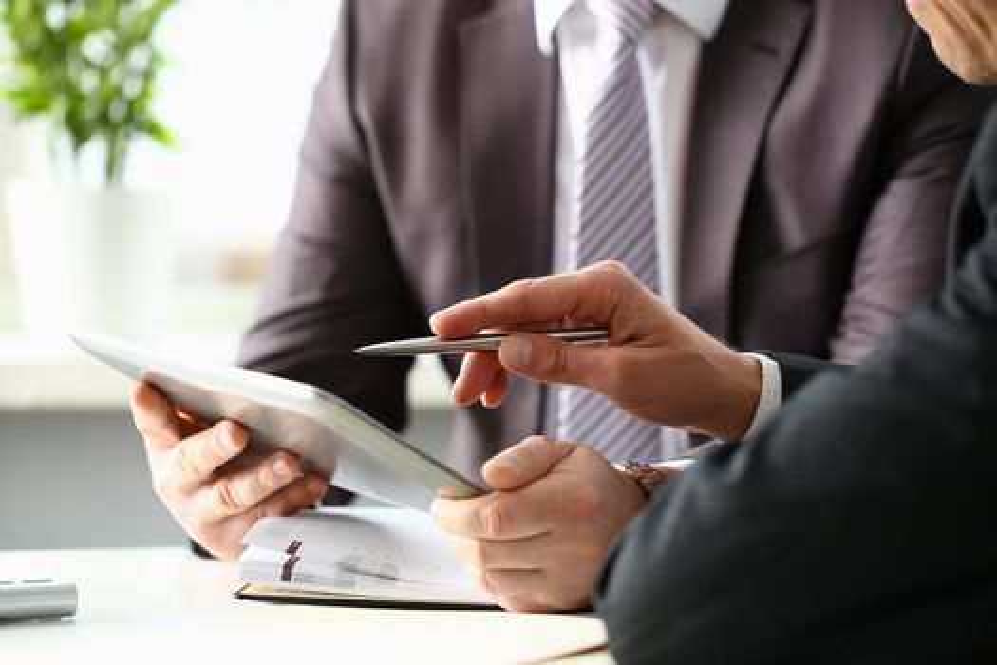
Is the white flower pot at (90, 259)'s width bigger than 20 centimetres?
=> No
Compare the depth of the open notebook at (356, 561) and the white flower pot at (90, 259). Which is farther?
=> The white flower pot
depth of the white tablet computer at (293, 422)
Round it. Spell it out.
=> One hundred thirty-five centimetres
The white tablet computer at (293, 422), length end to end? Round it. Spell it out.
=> Twenty-three centimetres
